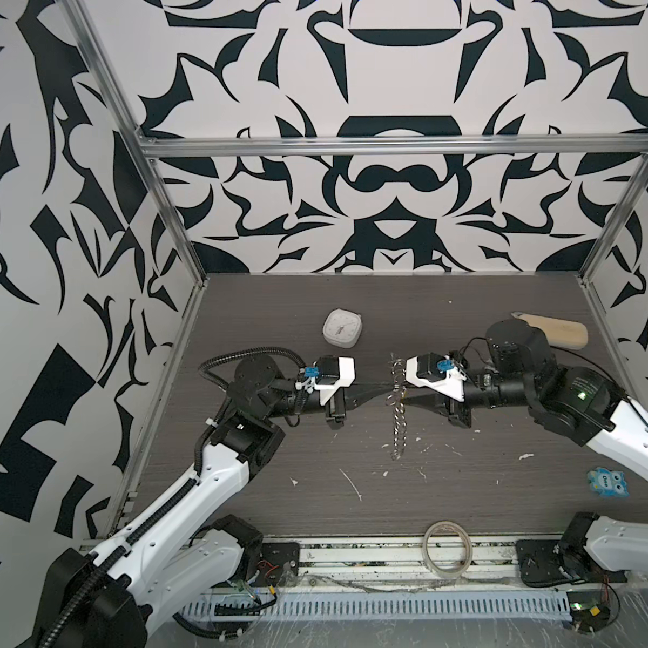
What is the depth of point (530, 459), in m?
0.888
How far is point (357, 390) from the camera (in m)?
0.595
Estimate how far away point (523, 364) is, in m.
0.503
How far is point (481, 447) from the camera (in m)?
0.920
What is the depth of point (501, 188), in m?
1.063
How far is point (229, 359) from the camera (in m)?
0.455
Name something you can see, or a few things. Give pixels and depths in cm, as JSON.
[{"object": "blue owl toy", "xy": [613, 484], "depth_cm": 83.3}, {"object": "white square timer", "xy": [342, 328], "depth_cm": 106.8}]
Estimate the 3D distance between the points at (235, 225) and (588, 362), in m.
0.958
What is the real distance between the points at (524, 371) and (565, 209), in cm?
76.9
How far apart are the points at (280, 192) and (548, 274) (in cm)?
82.6
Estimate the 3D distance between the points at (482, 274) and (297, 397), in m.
0.833
